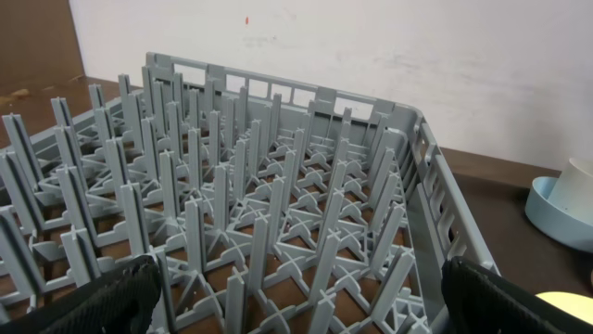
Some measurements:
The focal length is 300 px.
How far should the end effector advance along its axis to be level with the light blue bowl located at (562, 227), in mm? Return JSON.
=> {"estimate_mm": 239}
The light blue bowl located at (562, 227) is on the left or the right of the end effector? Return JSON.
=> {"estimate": "right"}
